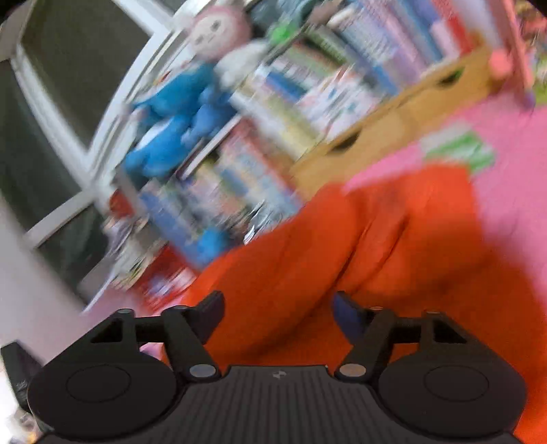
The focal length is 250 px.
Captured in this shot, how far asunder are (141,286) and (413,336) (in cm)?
86.2

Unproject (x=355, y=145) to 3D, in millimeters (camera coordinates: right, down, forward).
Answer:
(135, -162, 422)

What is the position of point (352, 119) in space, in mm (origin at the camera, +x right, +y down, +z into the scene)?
(128, -204, 402)

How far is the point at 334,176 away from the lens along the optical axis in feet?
1.519

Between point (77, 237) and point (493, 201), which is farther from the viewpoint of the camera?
point (77, 237)

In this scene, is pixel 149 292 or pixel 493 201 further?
pixel 149 292

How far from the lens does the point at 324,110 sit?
1.331 feet

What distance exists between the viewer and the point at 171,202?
596mm

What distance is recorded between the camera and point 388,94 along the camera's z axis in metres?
0.381

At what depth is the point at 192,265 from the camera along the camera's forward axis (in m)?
0.669

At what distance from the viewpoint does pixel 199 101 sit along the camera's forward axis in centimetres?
49.0

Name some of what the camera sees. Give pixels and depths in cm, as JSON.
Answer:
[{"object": "green booklet", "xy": [458, 147], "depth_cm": 27.3}]

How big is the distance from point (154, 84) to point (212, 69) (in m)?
0.141

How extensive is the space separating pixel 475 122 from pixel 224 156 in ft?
1.639

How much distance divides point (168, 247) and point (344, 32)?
0.642m

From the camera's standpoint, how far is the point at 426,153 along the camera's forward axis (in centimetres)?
32.6

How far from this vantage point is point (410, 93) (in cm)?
35.0

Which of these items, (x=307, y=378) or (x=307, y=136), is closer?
(x=307, y=378)
